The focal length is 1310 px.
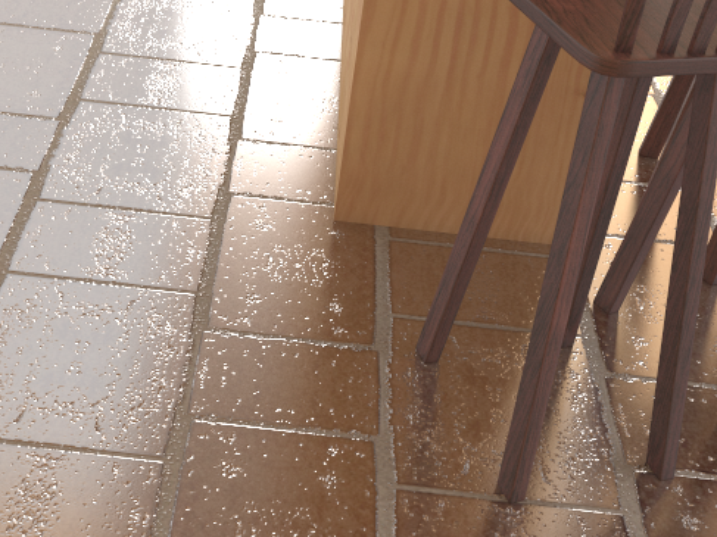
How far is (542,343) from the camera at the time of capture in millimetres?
2227

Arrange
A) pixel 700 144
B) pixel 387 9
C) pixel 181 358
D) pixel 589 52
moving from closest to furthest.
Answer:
1. pixel 589 52
2. pixel 700 144
3. pixel 181 358
4. pixel 387 9

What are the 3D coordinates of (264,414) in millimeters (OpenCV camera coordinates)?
(-178, 274, 2462)

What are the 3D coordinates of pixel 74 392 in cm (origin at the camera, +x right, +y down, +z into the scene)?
(-54, 23, 244)

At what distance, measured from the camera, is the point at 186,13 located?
156 inches

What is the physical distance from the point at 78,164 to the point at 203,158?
312 millimetres

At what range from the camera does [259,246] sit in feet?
9.63

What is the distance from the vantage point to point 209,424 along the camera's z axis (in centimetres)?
242

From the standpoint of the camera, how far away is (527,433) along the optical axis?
7.52 feet

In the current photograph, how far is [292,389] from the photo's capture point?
2.54 meters

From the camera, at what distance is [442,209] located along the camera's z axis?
3.05 m

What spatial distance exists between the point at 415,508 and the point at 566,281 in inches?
19.0

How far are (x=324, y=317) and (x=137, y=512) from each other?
0.69 meters

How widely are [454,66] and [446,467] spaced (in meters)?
0.91

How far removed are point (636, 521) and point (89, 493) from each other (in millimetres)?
959

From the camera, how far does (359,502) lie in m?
2.30

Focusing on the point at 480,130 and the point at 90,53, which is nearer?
the point at 480,130

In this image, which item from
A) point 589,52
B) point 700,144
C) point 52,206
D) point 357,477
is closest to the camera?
point 589,52

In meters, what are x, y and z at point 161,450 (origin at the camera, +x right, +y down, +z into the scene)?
(-0.35, 0.33, 2.34)

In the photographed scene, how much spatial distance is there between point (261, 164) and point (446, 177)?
51 centimetres

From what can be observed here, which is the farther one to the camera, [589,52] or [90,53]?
[90,53]

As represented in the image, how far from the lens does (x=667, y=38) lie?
192cm

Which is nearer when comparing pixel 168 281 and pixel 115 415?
pixel 115 415
